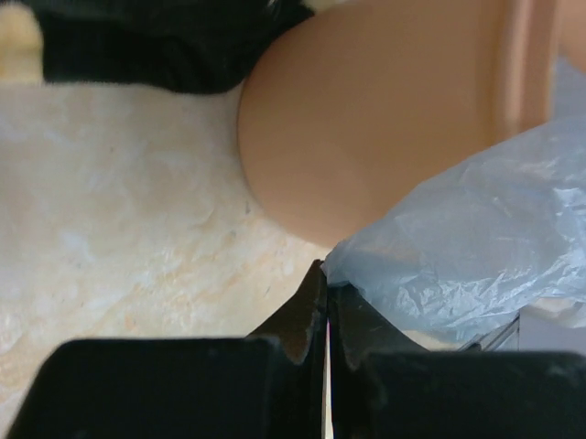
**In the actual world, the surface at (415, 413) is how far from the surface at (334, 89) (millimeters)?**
approx 229 millimeters

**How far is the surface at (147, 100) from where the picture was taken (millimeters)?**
Somewhere near 293 millimeters.

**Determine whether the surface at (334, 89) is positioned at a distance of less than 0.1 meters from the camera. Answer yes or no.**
no

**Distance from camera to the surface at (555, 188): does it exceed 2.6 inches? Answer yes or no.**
yes

